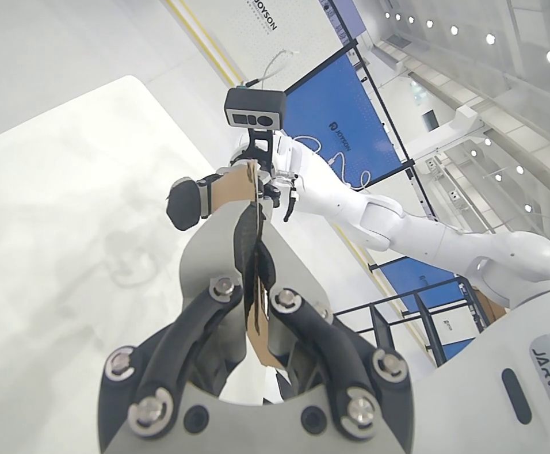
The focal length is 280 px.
What distance separates the spot at 453,186 from the camera? Reply in plain English.
The camera sees the spot at 453,186 at a depth of 5.3m.

Of the spot at 397,111 and the spot at 125,54, which lies nearer to the camera? Reply in plain English.
Of the spot at 397,111 and the spot at 125,54, the camera is closer to the spot at 125,54.

Find the depth of the spot at 365,93. Reply in plain English.
The image puts the spot at 365,93 at a depth of 2.7m.

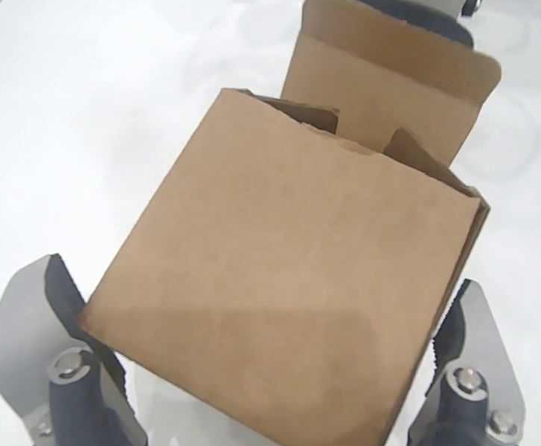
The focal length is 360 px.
What distance separates the spot at 47,111 from the camera? Reply in plain English.
The camera sees the spot at 47,111 at a depth of 0.2m.

Of the spot at 119,47 and the spot at 196,383, which lies nearer to the camera? Reply in plain English.
Of the spot at 119,47 and the spot at 196,383, the camera is closer to the spot at 196,383.

Find the depth of the spot at 67,222. Reply in plain English.
The image puts the spot at 67,222 at a depth of 0.2m.

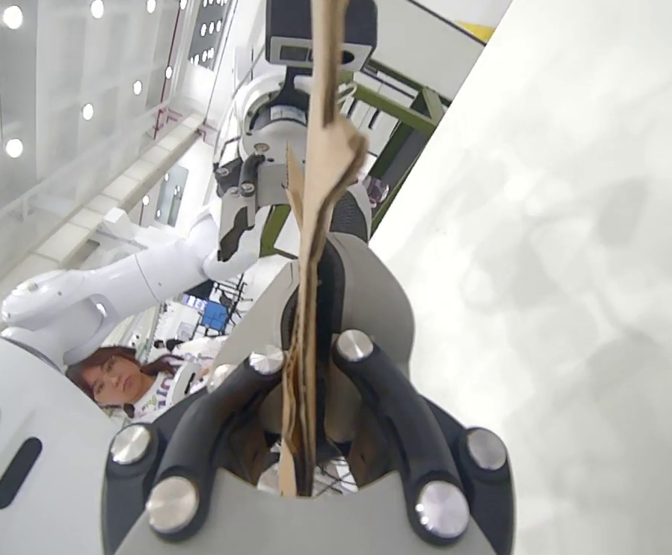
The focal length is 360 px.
What distance separates the spot at 629,143 from the camera? Reply in plain English.
The camera sees the spot at 629,143 at a depth of 0.3m.

Of the spot at 412,147 and the spot at 634,288, which lies nearer to the camera? Reply in plain English.
Of the spot at 412,147 and the spot at 634,288, the camera is closer to the spot at 634,288.

Find the depth of the spot at 247,343. Reply in plain English.
The image puts the spot at 247,343 at a depth of 0.1m.

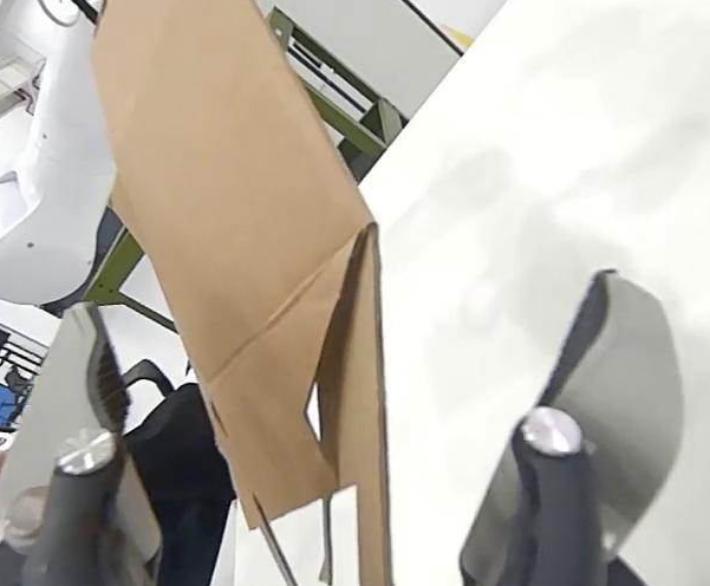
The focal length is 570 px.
What distance separates the spot at 520,343 from the camera? Reply in plain English.
The camera sees the spot at 520,343 at a depth of 0.4m.

Of the spot at 620,71 and the spot at 708,59, which lies nearer to the camera? Reply in plain English.
Of the spot at 620,71 and the spot at 708,59, the camera is closer to the spot at 708,59.

Find the depth of the spot at 490,312. Reply in plain English.
The image puts the spot at 490,312 at a depth of 0.4m.

